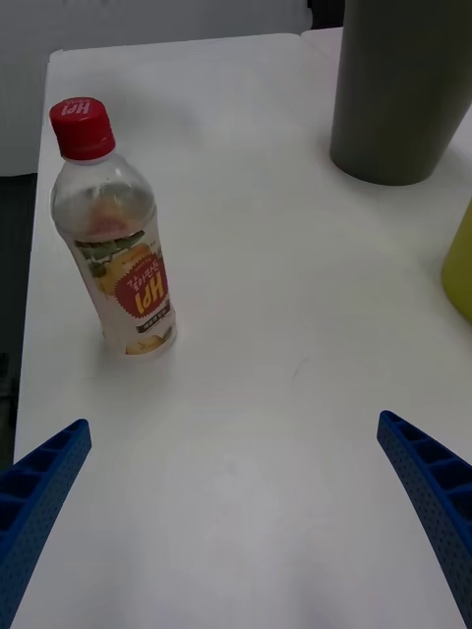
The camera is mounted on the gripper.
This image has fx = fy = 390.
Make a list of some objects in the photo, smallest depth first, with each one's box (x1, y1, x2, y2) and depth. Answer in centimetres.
plastic bottle: [50, 97, 176, 356], 23.2 cm
dark gray cup: [330, 0, 472, 185], 43.0 cm

